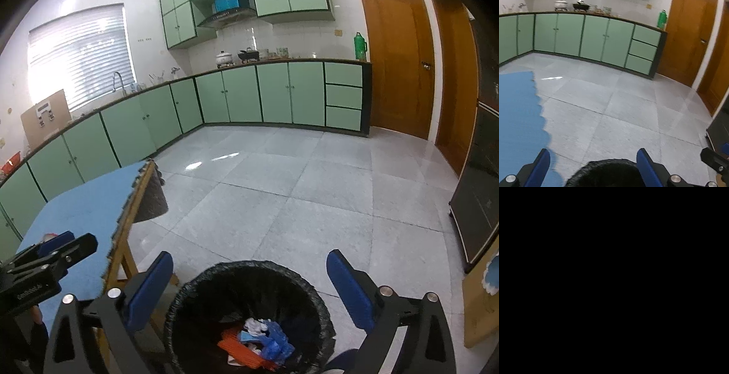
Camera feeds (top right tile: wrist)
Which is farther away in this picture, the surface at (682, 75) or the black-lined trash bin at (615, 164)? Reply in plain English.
Of the surface at (682, 75) and the black-lined trash bin at (615, 164), the camera is farther from the surface at (682, 75).
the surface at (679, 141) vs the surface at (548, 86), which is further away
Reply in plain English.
Comparing how far the surface at (679, 141) and the surface at (548, 86) are from the camera, the farther is the surface at (548, 86).
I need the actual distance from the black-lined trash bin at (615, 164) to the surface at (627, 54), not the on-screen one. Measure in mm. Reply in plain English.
Going straight from the black-lined trash bin at (615, 164) to the surface at (627, 54) covers 1725 millimeters.
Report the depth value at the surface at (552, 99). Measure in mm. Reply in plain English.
The distance from the camera to the surface at (552, 99) comes out to 1078 millimeters.
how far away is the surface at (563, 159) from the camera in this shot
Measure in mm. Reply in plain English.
Measured from the camera, the surface at (563, 159) is 645 millimeters away.
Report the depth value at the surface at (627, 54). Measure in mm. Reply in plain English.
Along the camera's viewing axis, the surface at (627, 54) is 1927 millimeters out.
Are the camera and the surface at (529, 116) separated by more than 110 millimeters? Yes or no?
Yes.
